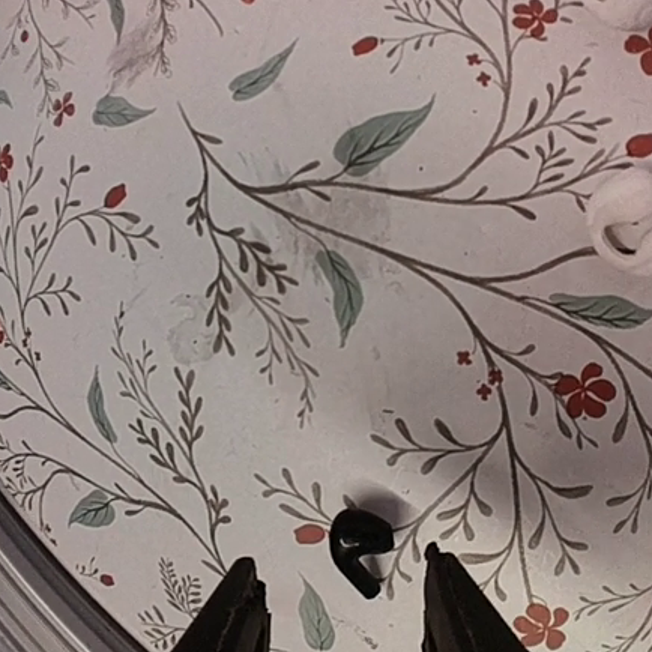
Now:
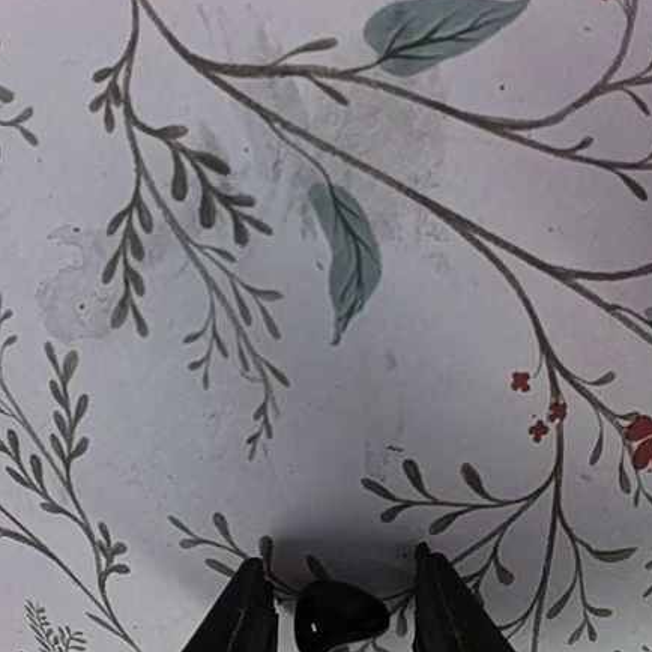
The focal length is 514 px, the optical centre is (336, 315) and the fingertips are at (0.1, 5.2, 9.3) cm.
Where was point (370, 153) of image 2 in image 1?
[347, 228]
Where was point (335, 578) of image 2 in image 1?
[363, 512]
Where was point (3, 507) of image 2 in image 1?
[147, 484]
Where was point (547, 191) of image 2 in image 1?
[460, 229]
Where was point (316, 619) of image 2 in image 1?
[344, 537]
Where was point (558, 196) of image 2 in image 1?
[468, 230]
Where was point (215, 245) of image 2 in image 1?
[268, 296]
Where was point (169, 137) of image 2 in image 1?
[234, 235]
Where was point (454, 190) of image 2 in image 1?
[399, 240]
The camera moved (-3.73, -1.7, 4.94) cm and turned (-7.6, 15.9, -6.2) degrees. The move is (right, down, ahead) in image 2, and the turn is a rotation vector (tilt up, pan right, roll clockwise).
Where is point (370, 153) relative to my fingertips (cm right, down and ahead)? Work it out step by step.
Match in image 1: (347, 228)
Lens distortion: small
Without the rotation = (347, 228) rotated by (7.6, -15.9, 6.2) degrees = (213, 145)
Shift in x = 213 - 370 = -157 px
Pixels from centre = 213 - 336 = -123 px
Depth = (focal length * move right - pixels from centre * move ahead) / shift = (514 * (-3.73) - (-123) * 4.94) / (-157) = (-1917.22 - (-607.62)) / (-157) = -1309.6 / (-157) = 8.3 cm
Right of the camera = (x - centre x) * depth / focal length = (370 - 336) * 8.3 / 514 = 0.5 cm
Down from the camera = (y - centre y) * depth / focal length = (153 - 315) * 8.3 / 514 = -2.6 cm
From the fingertips = (right, down, depth) - fingertips = (0.5, -2.6, 8.3) - (0.1, 5.2, 9.3) = (0.4, -7.8, -1.0) cm
Is that point where the fingertips would close? no
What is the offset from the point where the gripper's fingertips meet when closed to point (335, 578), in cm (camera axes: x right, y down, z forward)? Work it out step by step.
Match in image 1: (363, 512)
Lens distortion: large, but it has little effect on this depth
Without the rotation = (363, 512) rotated by (7.6, -15.9, 6.2) degrees = (202, 435)
Shift in y = 435 - 578 = -143 px
Pixels from centre = 435 - 315 = 120 px
Depth = (focal length * move down - pixels from centre * move ahead) / shift = (514 * (-1.7) - 120 * 4.94) / (-143) = (-873.8 - 592.8) / (-143) = -1466.6 / (-143) = 10.3 cm
Right of the camera ≈ 0.0 cm
Down from the camera ≈ 5.8 cm
From the fingertips = (right, down, depth) - fingertips = (0.0, 5.8, 10.3) - (0.1, 5.2, 9.3) = (-0.1, 0.6, 1.0) cm
Is that point where the fingertips would close? maybe
